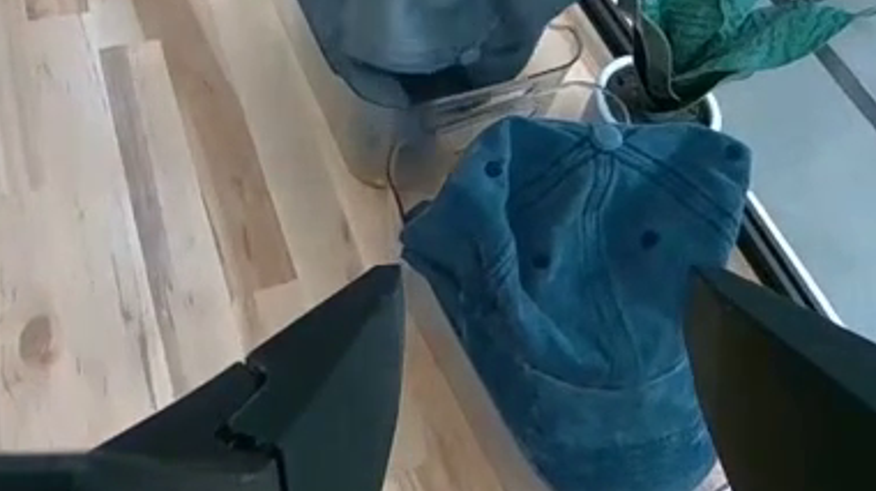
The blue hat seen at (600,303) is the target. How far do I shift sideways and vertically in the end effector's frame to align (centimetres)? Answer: right 5.1 cm / down 15.8 cm
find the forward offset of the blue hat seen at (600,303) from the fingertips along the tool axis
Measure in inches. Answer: 10.2 in
